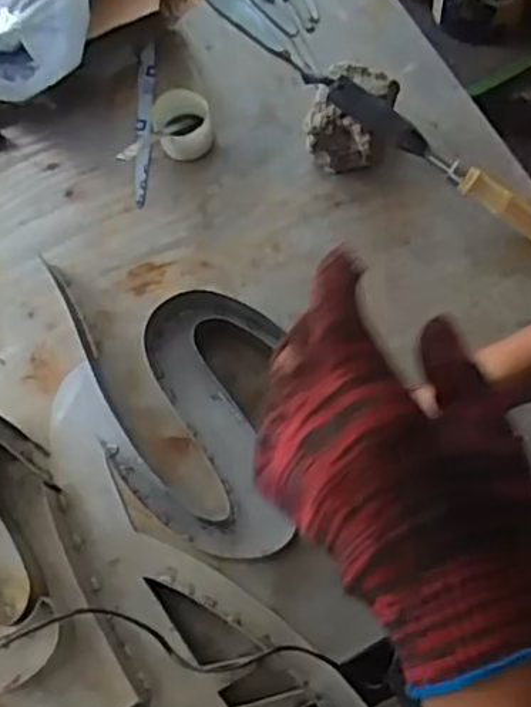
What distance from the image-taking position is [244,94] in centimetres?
100.1

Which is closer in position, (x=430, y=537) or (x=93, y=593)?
(x=430, y=537)

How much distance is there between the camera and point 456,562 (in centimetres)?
28.0

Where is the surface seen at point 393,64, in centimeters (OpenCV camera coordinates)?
(16.2, -36.4, 100.0)

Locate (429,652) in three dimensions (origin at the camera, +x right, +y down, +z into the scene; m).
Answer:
(0.059, 0.108, 0.288)

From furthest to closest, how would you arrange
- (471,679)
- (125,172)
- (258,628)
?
(125,172) > (258,628) > (471,679)

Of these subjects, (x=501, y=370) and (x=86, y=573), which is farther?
(x=86, y=573)

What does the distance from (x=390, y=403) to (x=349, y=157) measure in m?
0.683

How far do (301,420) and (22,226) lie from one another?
724 mm

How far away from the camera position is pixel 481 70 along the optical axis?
5.871ft

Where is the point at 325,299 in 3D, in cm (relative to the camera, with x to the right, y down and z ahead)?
(2.4, -2.2, 32.3)

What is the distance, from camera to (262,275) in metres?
0.895

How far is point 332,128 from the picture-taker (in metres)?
0.911

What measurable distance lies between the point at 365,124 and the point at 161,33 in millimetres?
315

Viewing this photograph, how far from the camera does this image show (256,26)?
1022 mm

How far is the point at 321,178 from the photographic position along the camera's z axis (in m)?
0.942

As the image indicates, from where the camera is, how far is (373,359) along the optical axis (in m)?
0.305

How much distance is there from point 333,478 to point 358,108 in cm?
66.3

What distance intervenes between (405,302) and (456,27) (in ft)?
3.734

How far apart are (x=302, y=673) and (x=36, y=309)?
0.482 meters

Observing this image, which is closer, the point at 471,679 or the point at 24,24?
the point at 471,679

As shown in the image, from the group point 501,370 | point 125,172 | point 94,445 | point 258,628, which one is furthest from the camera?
point 125,172

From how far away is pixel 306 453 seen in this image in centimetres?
31.6
